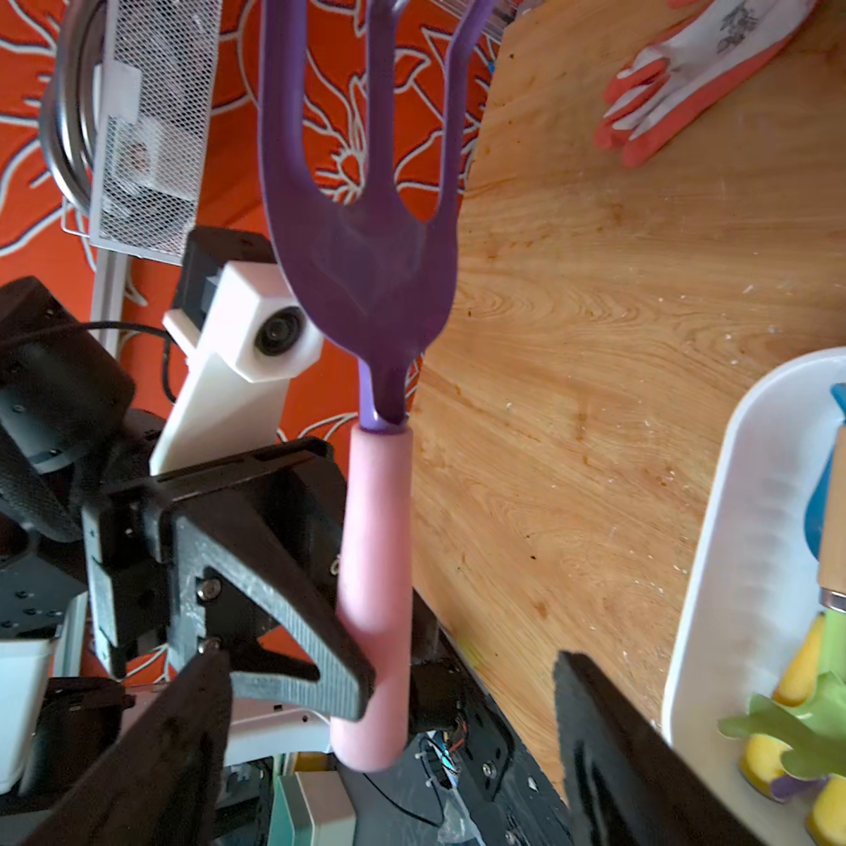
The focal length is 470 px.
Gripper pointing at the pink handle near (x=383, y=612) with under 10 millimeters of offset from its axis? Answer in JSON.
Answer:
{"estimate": false}
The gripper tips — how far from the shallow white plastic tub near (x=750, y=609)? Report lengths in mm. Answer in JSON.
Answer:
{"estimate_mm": 292}
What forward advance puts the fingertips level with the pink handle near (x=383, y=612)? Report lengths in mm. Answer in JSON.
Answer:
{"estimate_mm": 42}
